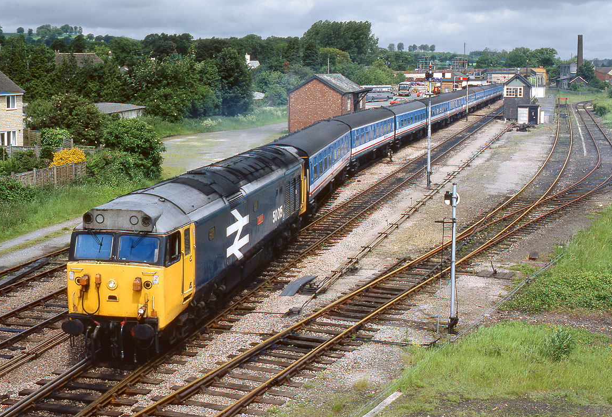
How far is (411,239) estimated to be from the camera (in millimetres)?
26157

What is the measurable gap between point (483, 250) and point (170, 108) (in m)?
48.2

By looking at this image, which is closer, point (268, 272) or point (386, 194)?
point (268, 272)

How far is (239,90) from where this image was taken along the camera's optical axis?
251 feet

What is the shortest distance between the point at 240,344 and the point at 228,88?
6315cm

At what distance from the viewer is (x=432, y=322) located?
17313mm

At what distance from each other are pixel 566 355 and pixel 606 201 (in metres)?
21.0

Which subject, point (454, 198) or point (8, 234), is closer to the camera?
point (454, 198)

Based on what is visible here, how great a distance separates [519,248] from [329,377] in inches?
523

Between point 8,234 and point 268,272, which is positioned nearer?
point 268,272

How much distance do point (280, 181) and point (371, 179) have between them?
18.5 m

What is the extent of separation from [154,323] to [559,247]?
655 inches

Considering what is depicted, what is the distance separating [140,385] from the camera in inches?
529

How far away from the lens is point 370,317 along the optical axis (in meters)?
17.5

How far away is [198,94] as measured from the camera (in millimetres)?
70553

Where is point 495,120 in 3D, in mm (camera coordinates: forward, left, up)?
(74329, -21103, 9788)

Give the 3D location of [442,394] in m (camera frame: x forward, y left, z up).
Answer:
(12.83, -2.63, -3.57)

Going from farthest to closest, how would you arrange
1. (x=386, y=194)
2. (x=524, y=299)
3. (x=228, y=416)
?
(x=386, y=194) > (x=524, y=299) > (x=228, y=416)

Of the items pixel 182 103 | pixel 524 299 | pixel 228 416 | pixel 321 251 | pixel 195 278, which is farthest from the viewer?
pixel 182 103

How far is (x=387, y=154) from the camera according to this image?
163 feet

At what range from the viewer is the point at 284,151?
946 inches

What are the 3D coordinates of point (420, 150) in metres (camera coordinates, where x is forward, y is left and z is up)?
(52.21, -8.95, 4.56)

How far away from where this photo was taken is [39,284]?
21.0m
